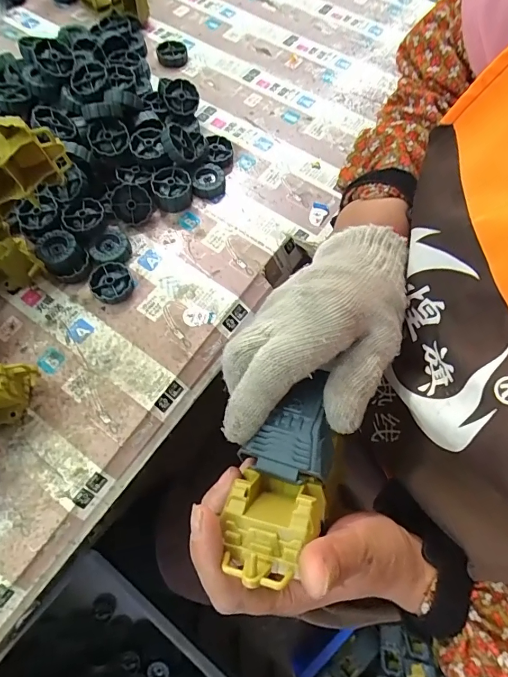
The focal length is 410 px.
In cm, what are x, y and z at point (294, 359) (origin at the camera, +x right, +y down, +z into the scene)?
(2.3, 1.2, 23.2)

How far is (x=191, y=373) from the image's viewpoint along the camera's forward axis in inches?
14.49

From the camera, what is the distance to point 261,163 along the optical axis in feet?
1.481

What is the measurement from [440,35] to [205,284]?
0.278 meters

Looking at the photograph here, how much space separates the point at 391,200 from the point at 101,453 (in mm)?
303

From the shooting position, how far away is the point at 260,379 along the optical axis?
23.3 cm

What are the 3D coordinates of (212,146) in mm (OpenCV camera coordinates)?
(-45, -207, 439)

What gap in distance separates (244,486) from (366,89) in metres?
0.507

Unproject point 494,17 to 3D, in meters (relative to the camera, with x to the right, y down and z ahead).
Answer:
(0.155, -0.208, 0.262)

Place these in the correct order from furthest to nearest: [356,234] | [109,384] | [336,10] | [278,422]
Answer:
1. [336,10]
2. [109,384]
3. [356,234]
4. [278,422]

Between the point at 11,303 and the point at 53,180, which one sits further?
the point at 11,303

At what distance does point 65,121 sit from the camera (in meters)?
0.404

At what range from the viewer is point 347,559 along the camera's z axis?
210 mm

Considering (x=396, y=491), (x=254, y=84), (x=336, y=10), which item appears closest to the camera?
(x=396, y=491)

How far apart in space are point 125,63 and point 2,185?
23.4 centimetres

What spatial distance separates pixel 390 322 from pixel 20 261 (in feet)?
1.035

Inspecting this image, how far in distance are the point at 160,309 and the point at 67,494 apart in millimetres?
174

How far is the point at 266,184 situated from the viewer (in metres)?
0.443

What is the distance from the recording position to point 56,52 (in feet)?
1.330

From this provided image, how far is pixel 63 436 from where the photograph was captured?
1.107 feet

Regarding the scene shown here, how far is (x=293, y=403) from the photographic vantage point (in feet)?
0.828

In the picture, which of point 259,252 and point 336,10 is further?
point 336,10

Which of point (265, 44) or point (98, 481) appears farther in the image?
point (265, 44)
